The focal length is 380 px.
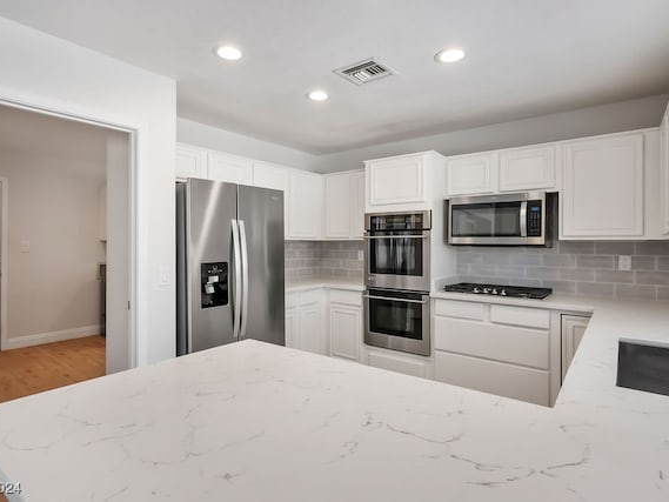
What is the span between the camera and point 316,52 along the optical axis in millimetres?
2165

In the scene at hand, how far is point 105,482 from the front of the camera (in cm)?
64

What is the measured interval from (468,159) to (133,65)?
8.61 ft

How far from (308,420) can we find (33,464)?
20.4 inches

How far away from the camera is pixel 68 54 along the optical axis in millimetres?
2035

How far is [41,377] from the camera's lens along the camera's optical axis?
370 cm

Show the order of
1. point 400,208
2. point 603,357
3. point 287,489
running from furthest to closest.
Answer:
1. point 400,208
2. point 603,357
3. point 287,489

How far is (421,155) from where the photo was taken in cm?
331

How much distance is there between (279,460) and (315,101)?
8.84 feet

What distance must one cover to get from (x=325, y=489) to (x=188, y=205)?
2227 mm

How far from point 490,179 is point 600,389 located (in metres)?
2.43

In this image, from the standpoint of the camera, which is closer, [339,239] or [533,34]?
[533,34]

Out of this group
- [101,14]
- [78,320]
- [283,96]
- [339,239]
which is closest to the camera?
[101,14]

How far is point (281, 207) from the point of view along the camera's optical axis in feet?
10.4

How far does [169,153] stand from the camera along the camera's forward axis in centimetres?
252

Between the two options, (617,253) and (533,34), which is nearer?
(533,34)

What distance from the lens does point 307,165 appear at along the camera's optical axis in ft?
15.4

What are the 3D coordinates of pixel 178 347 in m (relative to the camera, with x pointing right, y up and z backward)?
(-1.07, -0.66, -2.61)

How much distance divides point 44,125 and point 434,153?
365 centimetres

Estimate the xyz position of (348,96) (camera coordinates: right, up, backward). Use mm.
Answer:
(104, 1136, -2827)

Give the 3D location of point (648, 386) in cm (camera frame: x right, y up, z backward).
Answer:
(130, -56, -160)

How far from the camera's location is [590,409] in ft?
3.09

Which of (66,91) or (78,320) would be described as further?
(78,320)
